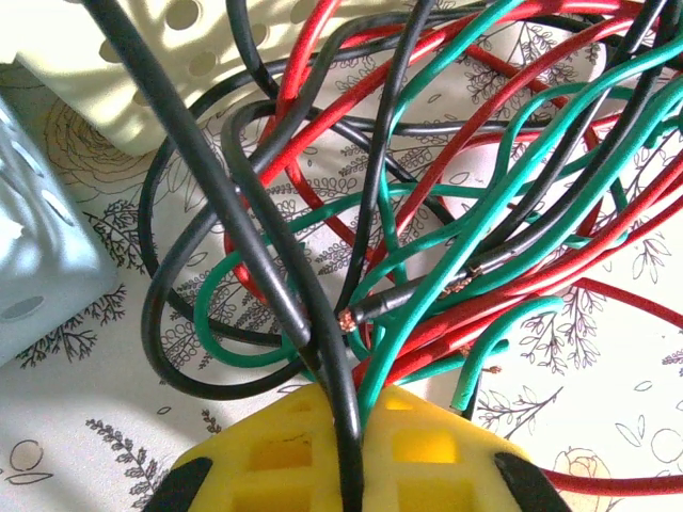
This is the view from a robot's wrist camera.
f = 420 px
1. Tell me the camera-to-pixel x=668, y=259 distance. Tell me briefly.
11.7 cm.
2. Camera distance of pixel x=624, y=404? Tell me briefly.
Somewhere near 10.7 cm.
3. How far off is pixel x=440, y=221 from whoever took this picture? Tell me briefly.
The depth is 11.8 cm.
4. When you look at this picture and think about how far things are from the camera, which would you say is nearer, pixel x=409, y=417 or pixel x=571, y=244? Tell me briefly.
It looks like pixel x=409, y=417 is nearer.
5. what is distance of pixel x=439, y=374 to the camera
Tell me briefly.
10.7 cm, roughly.
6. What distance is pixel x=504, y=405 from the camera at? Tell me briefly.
Somewhere near 10.6 cm.
